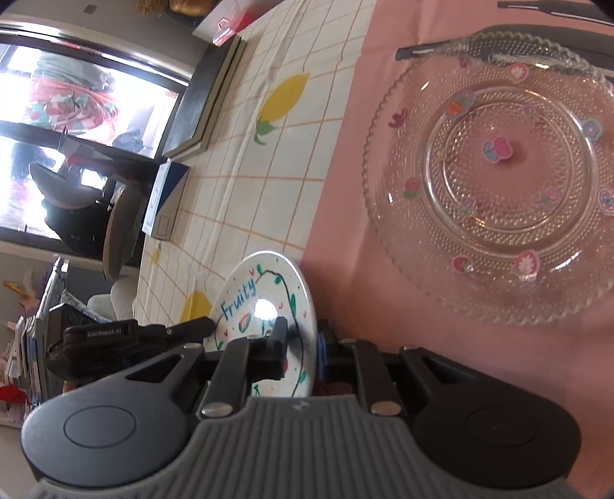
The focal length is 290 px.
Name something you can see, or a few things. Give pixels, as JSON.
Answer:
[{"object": "glass plate", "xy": [495, 180]}]

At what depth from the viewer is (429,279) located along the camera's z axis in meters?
0.115

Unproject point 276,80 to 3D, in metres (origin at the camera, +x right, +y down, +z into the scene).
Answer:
(-0.025, -0.172, 0.240)

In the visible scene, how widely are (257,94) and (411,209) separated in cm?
22.4

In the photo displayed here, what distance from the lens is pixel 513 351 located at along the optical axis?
0.084m

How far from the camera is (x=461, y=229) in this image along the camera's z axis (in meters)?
0.108

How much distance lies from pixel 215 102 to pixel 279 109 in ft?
0.534

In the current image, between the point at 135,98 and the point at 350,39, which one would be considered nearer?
the point at 350,39

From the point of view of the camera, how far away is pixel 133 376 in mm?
65

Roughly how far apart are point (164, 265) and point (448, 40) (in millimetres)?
399

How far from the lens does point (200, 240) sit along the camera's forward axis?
0.946 ft

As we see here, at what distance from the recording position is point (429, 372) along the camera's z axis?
0.069 m

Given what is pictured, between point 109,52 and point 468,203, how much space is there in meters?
2.666

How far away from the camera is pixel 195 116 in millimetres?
330

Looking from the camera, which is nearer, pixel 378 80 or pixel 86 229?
pixel 378 80

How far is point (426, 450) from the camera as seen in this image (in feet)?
0.135

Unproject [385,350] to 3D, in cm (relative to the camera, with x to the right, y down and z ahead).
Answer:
(3.8, 4.2, 12.4)

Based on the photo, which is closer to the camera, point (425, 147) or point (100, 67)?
point (425, 147)
